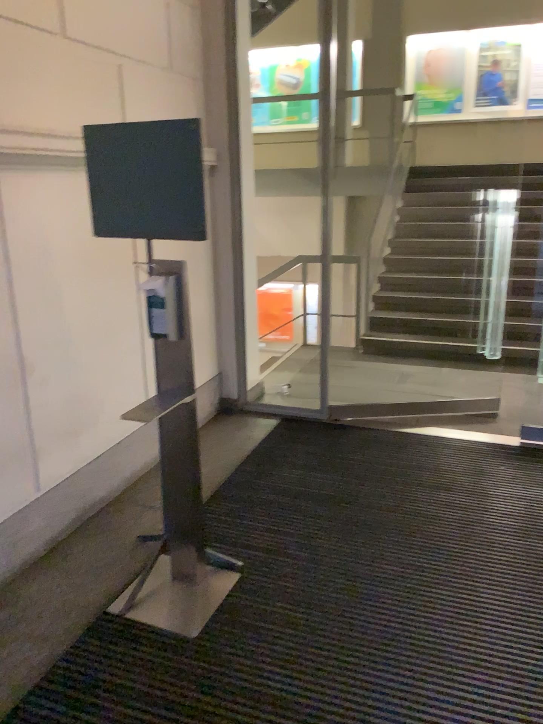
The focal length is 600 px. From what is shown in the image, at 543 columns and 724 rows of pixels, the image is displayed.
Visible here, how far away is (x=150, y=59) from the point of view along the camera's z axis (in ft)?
10.5

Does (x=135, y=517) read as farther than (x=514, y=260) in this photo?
No

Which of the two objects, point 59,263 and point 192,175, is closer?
point 192,175

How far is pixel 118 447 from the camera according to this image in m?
3.22

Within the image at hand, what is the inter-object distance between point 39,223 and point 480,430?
3.02 m

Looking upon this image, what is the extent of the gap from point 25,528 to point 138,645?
2.53 ft

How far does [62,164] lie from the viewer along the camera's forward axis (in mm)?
2564

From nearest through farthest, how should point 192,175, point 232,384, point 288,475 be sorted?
point 192,175
point 288,475
point 232,384

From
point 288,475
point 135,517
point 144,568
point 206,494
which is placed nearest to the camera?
point 144,568

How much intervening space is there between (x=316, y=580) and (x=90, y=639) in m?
0.92

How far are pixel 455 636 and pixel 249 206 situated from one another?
3101 millimetres

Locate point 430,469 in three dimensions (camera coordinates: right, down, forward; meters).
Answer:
(0.92, 0.67, 3.47)

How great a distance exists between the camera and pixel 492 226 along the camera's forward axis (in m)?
4.00

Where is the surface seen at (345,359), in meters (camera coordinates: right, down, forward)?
(0.58, 0.04, 4.64)

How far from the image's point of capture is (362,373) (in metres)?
4.48

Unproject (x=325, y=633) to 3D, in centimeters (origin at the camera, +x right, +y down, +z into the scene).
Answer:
(20, 103, 221)

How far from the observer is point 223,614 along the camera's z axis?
2.33 metres

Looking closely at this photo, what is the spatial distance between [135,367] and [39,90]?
1469mm

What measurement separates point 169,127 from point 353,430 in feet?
8.15

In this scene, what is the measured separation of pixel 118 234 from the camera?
2.23 meters

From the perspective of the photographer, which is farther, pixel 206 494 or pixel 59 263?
pixel 206 494

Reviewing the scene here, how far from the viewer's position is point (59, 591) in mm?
2457

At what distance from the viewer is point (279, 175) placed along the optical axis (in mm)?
4176
